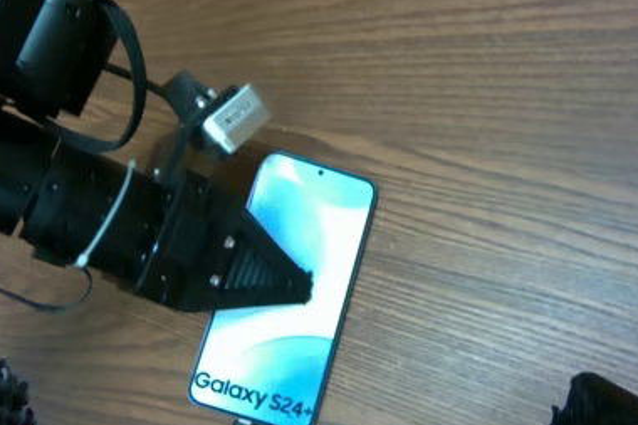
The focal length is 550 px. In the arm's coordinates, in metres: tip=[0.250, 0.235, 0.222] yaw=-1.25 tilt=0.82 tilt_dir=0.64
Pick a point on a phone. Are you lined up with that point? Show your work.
Phone: at (261, 375)
Where the gripper would land if lowered vertically: (439, 392)
Gap right in the image ≈ -0.103 m
Gap up in the image ≈ 0.009 m
Image right, in the arm's axes = (cos(yaw), sin(yaw)) = (cos(-1.25), sin(-1.25)) = (0.315, -0.949)
Image up, in the arm's axes = (-sin(yaw), cos(yaw)) = (0.949, 0.315)
Move = gap right * image right + gap up * image up = -0.103 * (0.315, -0.949) + 0.009 * (0.949, 0.315) = (-0.024, 0.101) m
Goal = tip + move = (0.250, 0.235) + (-0.024, 0.101) = (0.226, 0.336) m
Distance to move = sqrt((-0.024)^2 + 0.101^2) = 0.104 m
Lined up (within 0.02 m)? 0.104 >= 0.02, so no
